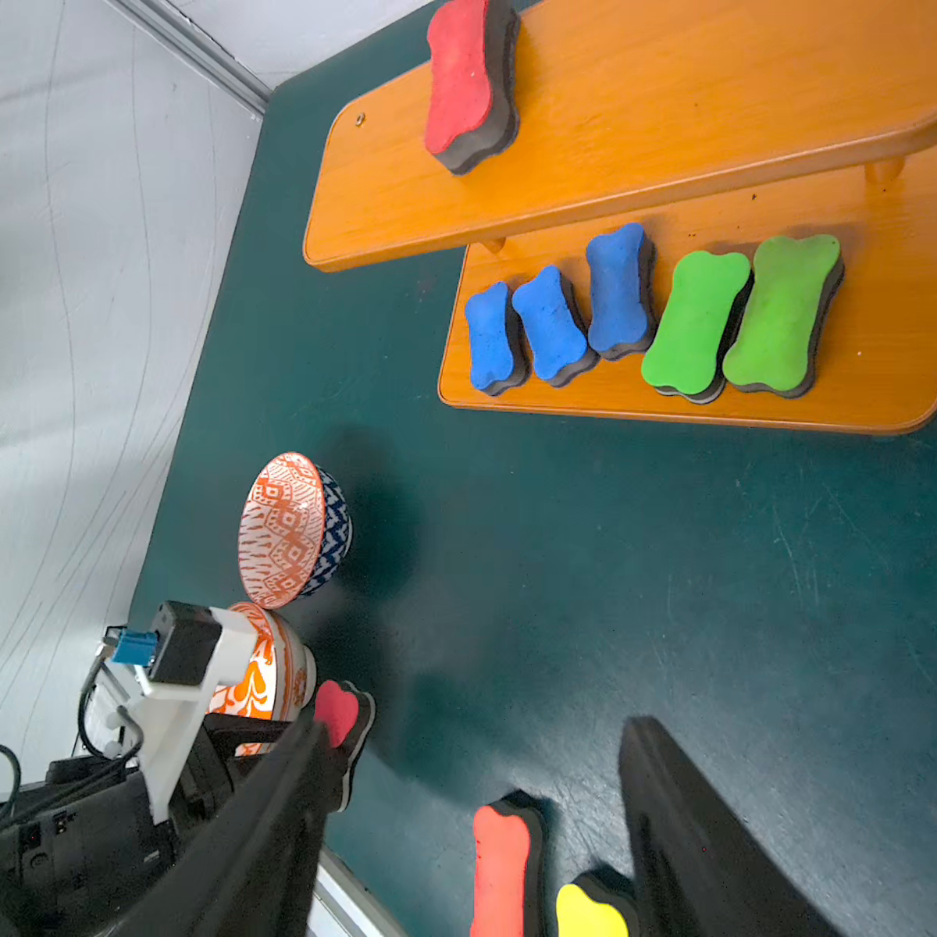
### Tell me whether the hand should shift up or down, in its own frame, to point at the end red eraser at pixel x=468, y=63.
up

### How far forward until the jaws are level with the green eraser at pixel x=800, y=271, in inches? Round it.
around 8 in

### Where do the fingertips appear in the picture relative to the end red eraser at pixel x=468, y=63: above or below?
below

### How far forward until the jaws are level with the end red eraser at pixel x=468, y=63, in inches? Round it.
around 8 in

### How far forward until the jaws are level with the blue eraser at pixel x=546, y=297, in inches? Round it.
around 11 in

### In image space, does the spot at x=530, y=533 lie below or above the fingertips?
above

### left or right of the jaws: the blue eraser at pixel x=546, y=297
right

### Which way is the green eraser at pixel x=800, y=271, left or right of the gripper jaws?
right

